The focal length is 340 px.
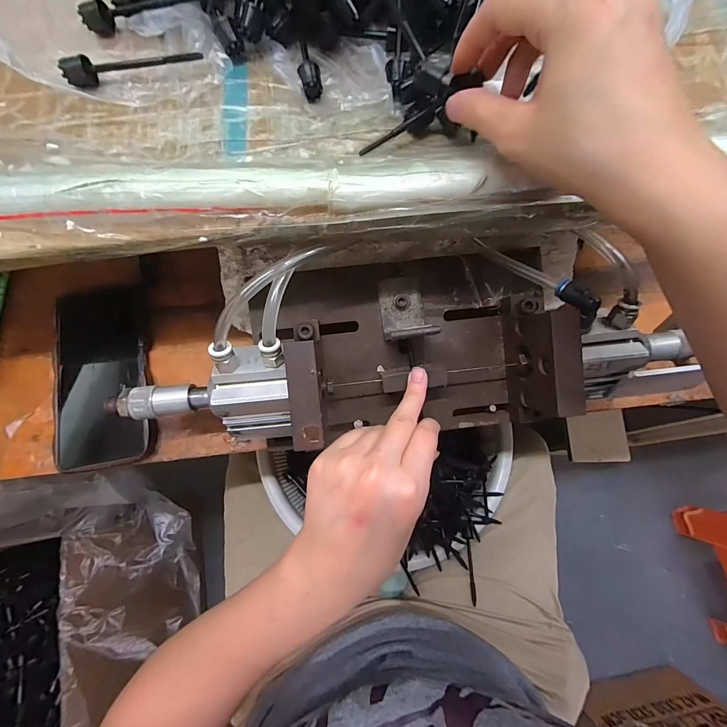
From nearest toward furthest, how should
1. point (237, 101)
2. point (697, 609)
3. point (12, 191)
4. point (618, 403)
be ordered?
point (12, 191), point (237, 101), point (618, 403), point (697, 609)

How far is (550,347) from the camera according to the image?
0.742ft

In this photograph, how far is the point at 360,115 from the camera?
228 millimetres

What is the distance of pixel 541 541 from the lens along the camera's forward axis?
44.9cm

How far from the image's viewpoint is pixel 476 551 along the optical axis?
1.418 ft

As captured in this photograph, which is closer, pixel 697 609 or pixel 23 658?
pixel 23 658

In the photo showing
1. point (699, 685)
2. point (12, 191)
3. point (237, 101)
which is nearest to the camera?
point (12, 191)

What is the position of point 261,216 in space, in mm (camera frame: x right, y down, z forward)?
(-60, -87, 201)

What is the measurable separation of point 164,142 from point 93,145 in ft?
0.14

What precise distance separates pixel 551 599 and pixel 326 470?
40.4 centimetres

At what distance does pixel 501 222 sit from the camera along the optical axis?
21.6 cm

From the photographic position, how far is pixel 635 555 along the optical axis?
0.98 m

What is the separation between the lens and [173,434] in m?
0.31

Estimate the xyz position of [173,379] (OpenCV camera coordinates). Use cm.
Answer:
(-18.2, 1.6, 32.7)

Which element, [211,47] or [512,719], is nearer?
[512,719]

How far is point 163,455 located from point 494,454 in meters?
0.42

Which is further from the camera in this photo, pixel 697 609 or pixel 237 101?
pixel 697 609

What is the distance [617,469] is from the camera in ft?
3.44

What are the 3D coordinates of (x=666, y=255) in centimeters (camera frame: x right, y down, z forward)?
(13.8, -4.9, 15.5)

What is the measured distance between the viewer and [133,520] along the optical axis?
23.32 inches

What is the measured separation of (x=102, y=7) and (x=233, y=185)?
17.4 cm

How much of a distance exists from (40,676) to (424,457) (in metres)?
0.80

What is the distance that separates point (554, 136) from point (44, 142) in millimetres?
295
